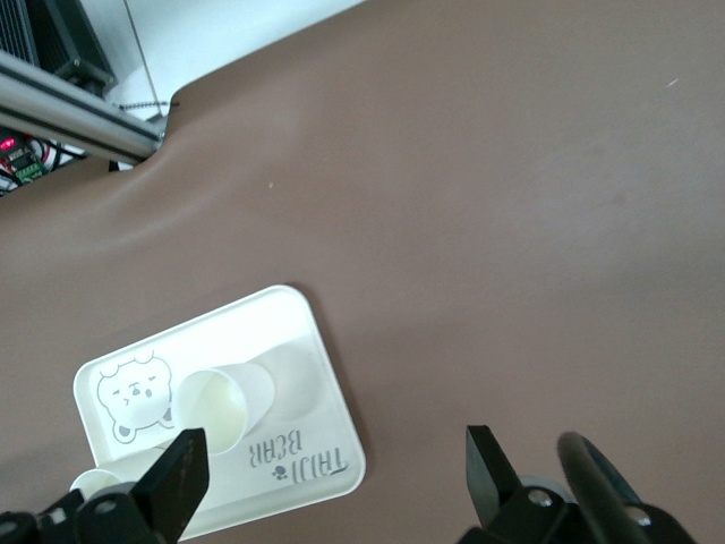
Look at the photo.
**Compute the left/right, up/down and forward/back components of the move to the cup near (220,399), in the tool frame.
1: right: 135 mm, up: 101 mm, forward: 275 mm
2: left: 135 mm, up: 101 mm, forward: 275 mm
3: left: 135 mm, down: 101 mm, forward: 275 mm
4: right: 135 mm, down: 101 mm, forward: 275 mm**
3

